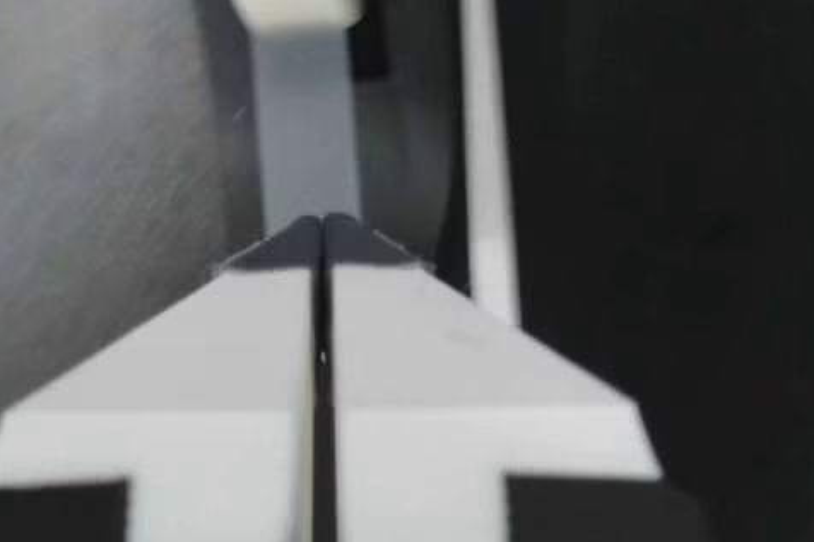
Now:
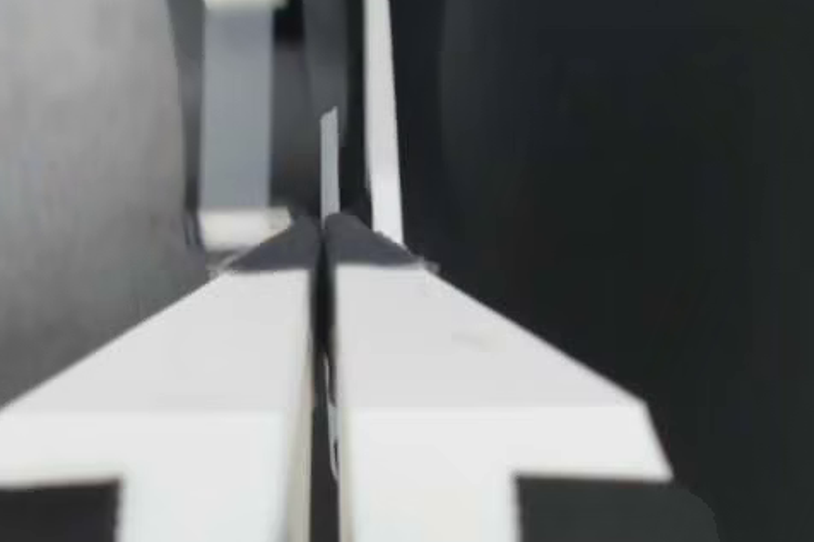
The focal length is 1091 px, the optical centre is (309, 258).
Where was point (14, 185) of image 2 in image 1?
[3, 258]
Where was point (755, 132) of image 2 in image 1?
out of view
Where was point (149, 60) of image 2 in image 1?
[177, 104]
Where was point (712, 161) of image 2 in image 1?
out of view
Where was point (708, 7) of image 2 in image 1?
out of view
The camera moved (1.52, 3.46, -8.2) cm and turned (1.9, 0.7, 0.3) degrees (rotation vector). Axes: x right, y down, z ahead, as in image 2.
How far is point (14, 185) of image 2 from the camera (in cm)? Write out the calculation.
Match in image 1: (3, 258)
Lens distortion: small
With the camera's turn undone = (3, 258) rotated by (-1.9, -0.7, -0.3) degrees = (-12, 296)
Parallax in y = 296 - 185 = 111 px
Pixels from centre = 296 - 258 = 38 px
Depth = (focal length * move down - pixels from centre * move ahead) / parallax = (1091 * 3.46 - 38 * (-8.2)) / 111 = (3774.86 - (-311.6)) / 111 = 4086.46 / 111 = 36.8 cm
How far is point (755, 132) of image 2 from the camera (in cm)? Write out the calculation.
Match in image 1: out of view, so can't triangulate
Depth ~ 30.8 cm
